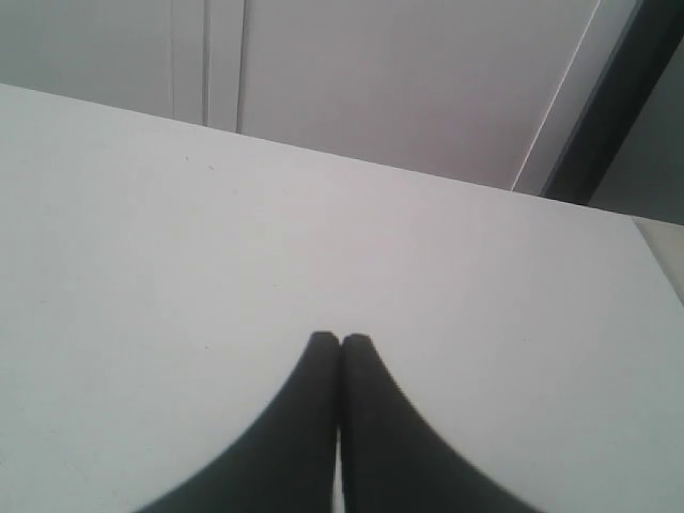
**Question:** Estimate the camera's range to the spot at x=19, y=407.
**Answer:** 0.27 m

**Question:** Estimate the camera's range to the spot at x=99, y=468.
**Answer:** 0.26 m

**Question:** Estimate the camera's range to the spot at x=588, y=333.
**Answer:** 0.40 m

**Question:** Estimate the camera's range to the spot at x=43, y=191.
**Answer:** 0.41 m

**Question:** Estimate the camera's range to the spot at x=501, y=280.
**Answer:** 0.43 m

**Question:** Estimate the camera's range to the spot at x=375, y=457.
**Answer:** 0.07 m

**Question:** What distance is there between the spot at x=43, y=191 and the spot at x=588, y=333?
**Answer:** 0.43 m

**Question:** Judge whether the spot at x=292, y=191 lies more than 0.73 m away from the camera. Yes or no?
**Answer:** No

